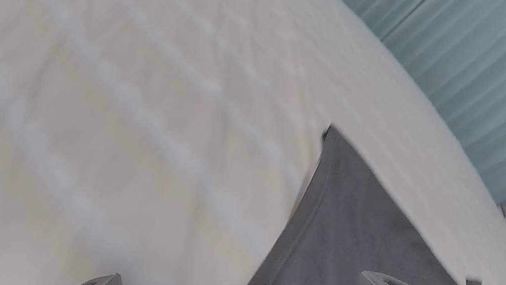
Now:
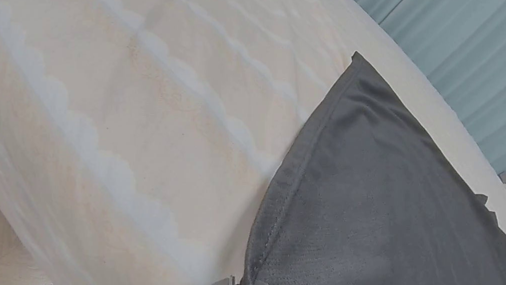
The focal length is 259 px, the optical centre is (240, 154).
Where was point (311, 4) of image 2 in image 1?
[285, 43]
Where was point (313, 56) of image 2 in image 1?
[250, 167]
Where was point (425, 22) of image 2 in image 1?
[434, 38]
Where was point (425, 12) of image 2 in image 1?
[435, 26]
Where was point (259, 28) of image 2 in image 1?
[153, 143]
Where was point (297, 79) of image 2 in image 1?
[193, 248]
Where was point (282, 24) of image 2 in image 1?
[208, 111]
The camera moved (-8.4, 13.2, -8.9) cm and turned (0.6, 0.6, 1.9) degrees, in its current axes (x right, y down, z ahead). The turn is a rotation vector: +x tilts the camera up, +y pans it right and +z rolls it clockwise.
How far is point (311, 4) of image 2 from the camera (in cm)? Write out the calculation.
In image 1: (285, 43)
Lens distortion: too large to triangulate
Depth ≈ 46.4 cm
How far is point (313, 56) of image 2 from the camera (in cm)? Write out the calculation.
In image 1: (250, 167)
Lens distortion: too large to triangulate
Depth ≈ 29.9 cm
